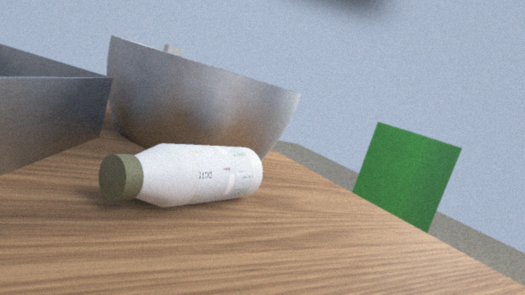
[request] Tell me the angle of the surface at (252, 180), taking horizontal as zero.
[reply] 86 deg
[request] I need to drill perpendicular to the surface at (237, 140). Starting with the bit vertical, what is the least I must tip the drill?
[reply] 71 deg
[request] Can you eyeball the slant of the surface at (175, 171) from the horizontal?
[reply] 62 deg
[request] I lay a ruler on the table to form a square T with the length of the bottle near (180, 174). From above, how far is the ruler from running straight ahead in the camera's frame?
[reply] 53 deg
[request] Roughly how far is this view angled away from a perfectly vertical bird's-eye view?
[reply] 80 deg
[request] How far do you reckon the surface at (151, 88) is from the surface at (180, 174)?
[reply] 16 centimeters
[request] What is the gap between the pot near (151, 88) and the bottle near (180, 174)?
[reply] 4 centimeters
